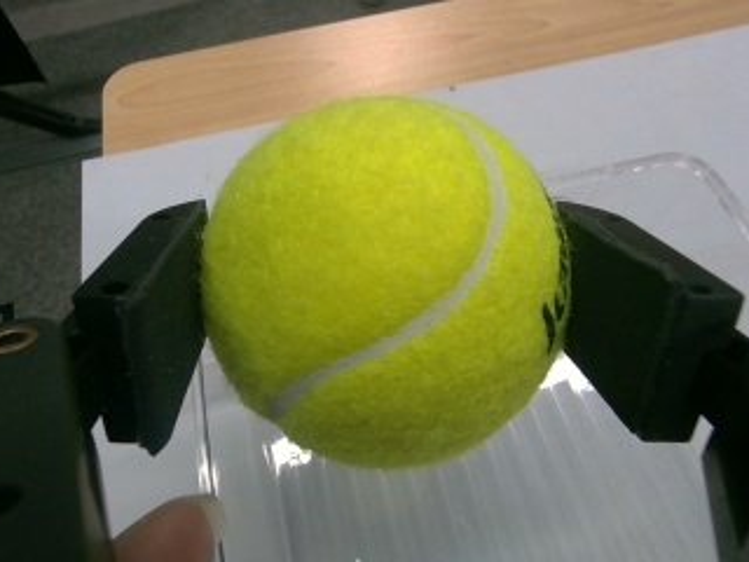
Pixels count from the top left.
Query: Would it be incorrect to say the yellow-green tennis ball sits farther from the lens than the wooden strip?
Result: Yes
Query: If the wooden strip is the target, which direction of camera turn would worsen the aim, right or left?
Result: Right
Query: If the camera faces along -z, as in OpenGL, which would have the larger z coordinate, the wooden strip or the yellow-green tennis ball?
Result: The yellow-green tennis ball
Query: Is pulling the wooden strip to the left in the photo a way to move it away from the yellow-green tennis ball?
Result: Yes
